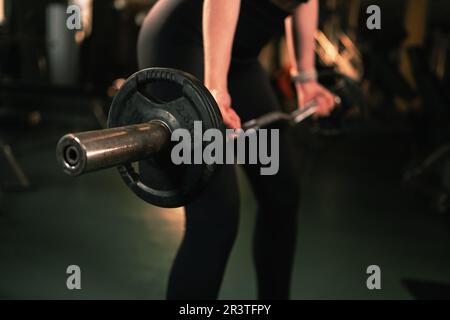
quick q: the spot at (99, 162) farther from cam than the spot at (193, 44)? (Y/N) N
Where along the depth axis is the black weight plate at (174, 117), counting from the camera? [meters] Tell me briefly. About 1.80 meters from the camera.
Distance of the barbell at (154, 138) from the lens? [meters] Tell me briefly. 1.74 meters.
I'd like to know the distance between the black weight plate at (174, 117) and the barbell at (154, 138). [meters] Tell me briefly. Around 0.08 meters.
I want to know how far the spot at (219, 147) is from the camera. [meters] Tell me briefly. It's about 1.77 meters away.
